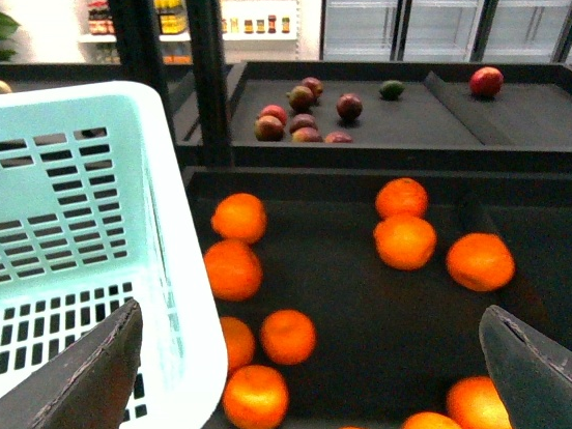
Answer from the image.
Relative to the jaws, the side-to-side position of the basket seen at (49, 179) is 19.8 cm to the left.
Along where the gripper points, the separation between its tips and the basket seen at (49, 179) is 23.8 cm.
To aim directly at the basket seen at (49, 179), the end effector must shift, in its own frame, down.
